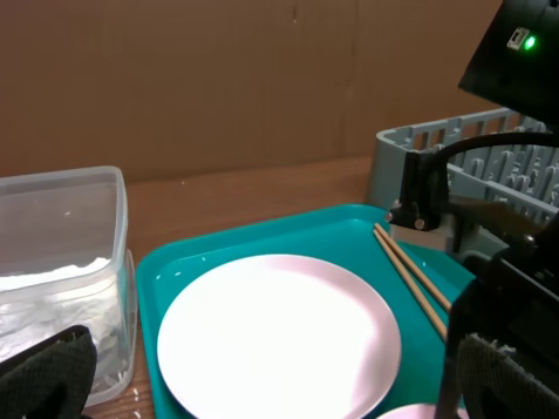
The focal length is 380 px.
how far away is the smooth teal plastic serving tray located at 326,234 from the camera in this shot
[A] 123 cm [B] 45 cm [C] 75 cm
B

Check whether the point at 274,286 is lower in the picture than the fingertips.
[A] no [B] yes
A

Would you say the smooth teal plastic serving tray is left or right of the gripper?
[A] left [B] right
B

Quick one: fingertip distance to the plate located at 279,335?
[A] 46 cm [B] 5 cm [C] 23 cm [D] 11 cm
C

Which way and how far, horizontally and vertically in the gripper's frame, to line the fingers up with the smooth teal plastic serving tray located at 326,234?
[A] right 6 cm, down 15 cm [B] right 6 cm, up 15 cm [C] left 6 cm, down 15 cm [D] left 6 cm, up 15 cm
A

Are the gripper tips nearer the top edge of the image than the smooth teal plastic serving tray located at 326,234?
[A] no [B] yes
A

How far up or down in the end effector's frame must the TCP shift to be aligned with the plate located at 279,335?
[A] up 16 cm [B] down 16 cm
B

